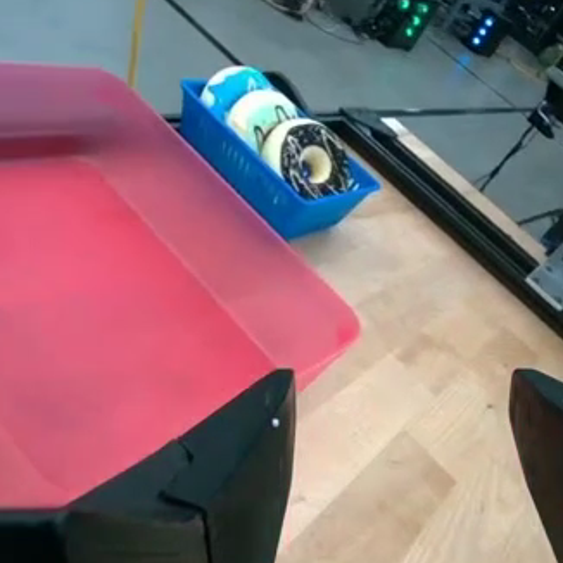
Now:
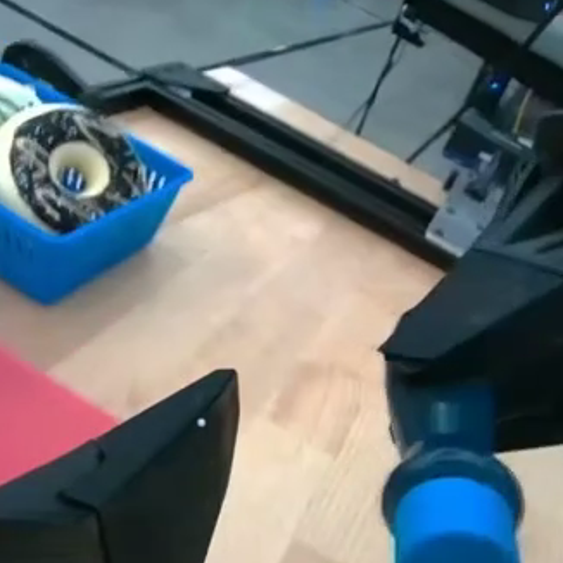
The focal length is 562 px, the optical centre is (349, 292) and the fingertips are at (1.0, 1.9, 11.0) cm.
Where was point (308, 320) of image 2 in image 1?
[429, 309]
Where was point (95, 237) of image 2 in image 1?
[315, 209]
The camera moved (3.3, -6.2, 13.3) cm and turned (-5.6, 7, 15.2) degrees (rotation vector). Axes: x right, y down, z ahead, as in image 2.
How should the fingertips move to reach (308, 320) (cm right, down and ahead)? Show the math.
Match in image 1: (429, 309)
Lens distortion: small
Corrected for the turn = (429, 309) rotated by (5.6, -7, -15.2) degrees = (355, 242)
Disparity in y = 242 - 320 = -78 px
Pixels from centre = 242 - 292 = -50 px
Depth = (focal length * move down - pixels from centre * move ahead) / disparity = (562 * (-6.2) - (-50) * 13.3) / (-78) = (-3484.4 - (-665)) / (-78) = -2819.4 / (-78) = 36.1 cm
Right of the camera = (x - centre x) * depth / focal length = (308 - 349) * 36.1 / 562 = -2.6 cm
Down from the camera = (y - centre y) * depth / focal length = (320 - 292) * 36.1 / 562 = 1.8 cm
From the fingertips = (right, down, depth) - fingertips = (-2.6, 1.8, 36.1) - (1.0, 1.9, 11.0) = (-3.6, -0.1, 25.1) cm
Between the fingers? no
